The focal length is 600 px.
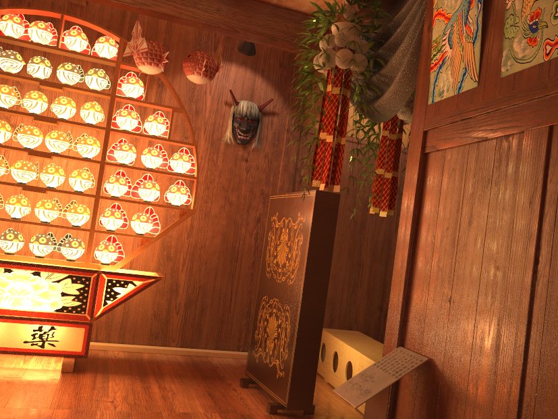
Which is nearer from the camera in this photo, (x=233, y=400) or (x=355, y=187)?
(x=233, y=400)

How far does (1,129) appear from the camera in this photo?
3.83 meters

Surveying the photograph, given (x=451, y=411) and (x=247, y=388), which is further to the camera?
(x=247, y=388)

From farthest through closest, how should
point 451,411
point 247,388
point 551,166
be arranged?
1. point 247,388
2. point 451,411
3. point 551,166

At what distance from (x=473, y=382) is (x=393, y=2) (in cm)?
231

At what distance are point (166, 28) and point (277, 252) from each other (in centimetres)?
212

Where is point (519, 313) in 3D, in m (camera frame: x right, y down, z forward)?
(0.76, 0.33, 1.81)

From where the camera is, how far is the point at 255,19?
407 centimetres

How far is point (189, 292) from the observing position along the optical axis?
186 inches

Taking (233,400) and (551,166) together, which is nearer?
(551,166)

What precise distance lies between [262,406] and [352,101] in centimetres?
187

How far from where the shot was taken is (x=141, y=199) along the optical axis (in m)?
4.65

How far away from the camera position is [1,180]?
442 cm

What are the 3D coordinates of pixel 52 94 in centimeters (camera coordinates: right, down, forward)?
(-162, -83, 451)

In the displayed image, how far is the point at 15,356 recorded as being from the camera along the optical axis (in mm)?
3994

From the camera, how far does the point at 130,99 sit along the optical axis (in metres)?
4.04

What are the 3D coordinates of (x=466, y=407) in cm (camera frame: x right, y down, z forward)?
(65, 69, 202)

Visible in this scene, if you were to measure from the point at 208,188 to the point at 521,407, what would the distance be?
11.1 feet

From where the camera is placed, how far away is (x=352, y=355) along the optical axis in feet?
12.3

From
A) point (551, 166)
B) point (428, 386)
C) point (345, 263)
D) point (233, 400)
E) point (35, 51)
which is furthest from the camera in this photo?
point (345, 263)

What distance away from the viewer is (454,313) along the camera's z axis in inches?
85.9

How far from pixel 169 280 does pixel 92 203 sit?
0.80 metres

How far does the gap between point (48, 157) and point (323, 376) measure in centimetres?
237
